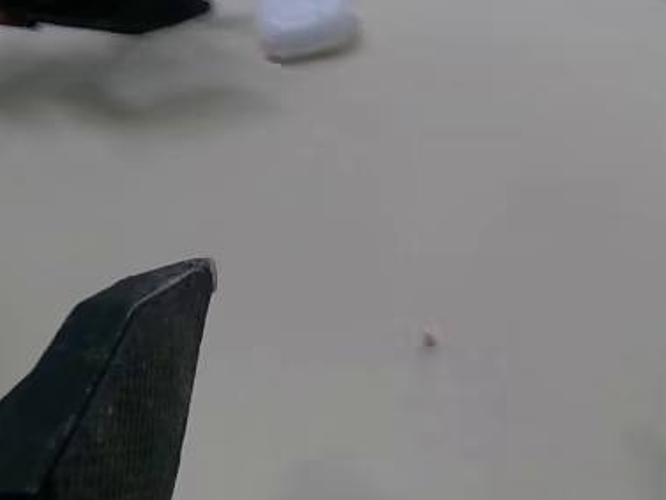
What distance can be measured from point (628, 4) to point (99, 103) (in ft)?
0.811

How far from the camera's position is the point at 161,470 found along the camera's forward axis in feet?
0.273

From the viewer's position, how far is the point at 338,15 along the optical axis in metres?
0.312

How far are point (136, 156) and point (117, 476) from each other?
219 mm

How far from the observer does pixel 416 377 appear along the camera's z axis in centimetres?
17.2

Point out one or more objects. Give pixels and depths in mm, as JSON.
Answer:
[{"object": "case", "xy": [306, 18], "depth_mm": 307}]

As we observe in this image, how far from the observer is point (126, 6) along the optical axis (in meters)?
0.271

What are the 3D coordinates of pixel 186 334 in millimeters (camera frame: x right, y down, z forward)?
(-19, 11, 93)

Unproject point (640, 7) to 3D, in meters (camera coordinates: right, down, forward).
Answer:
(0.143, -0.113, 0.300)

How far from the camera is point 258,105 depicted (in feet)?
0.949

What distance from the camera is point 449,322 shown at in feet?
0.609

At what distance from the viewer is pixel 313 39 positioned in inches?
12.26

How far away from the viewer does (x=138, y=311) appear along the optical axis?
0.078 m
